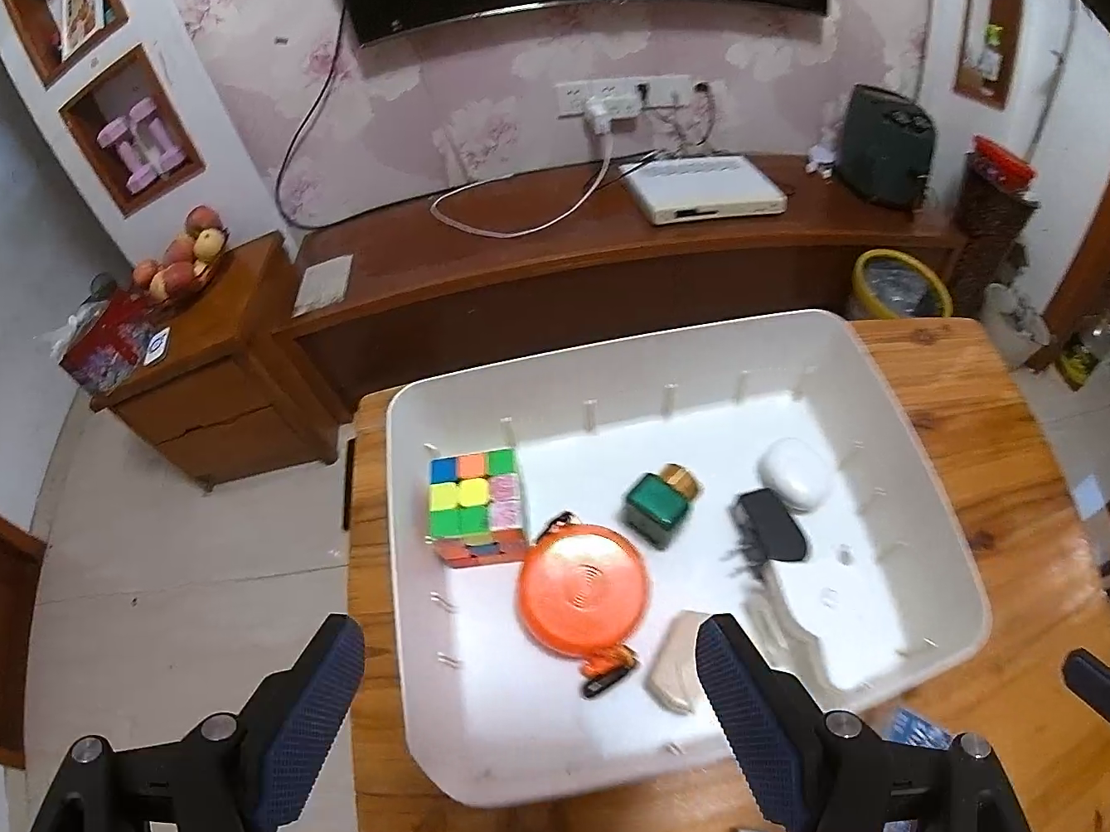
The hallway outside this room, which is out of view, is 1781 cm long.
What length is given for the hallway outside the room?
The hallway is given as 1781 cm long.
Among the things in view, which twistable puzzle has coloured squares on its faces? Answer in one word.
Cube
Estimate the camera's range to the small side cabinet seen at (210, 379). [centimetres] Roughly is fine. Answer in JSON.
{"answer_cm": 89}
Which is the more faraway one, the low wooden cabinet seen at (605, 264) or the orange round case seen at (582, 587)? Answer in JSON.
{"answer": "low wooden cabinet"}
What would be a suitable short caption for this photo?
A gripper reaches towards a white bin of assorted small items in a living room.
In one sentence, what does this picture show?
A robot gripper's black fingers are in front of a white plastic bin of small objects on a wooden table, with a low wooden cabinet against a floral wall behind.
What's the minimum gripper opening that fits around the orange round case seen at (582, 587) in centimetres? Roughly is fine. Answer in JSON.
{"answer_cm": 8}
